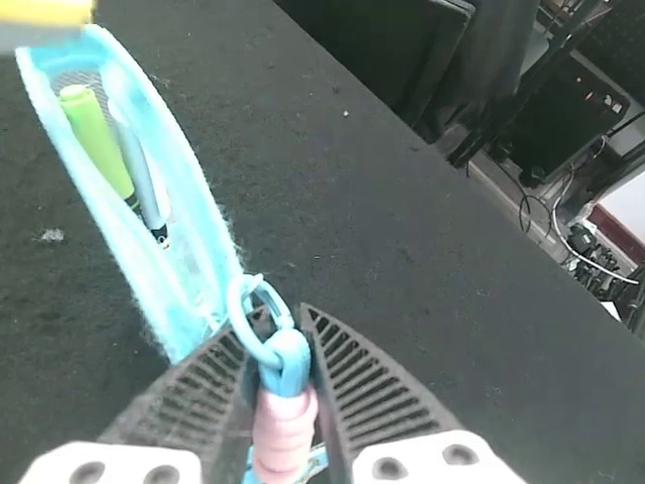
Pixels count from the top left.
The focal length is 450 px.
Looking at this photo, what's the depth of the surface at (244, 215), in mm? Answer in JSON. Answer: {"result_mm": 359}
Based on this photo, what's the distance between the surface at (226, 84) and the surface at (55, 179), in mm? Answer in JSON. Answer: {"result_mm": 167}
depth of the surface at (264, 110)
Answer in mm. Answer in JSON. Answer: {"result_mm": 414}
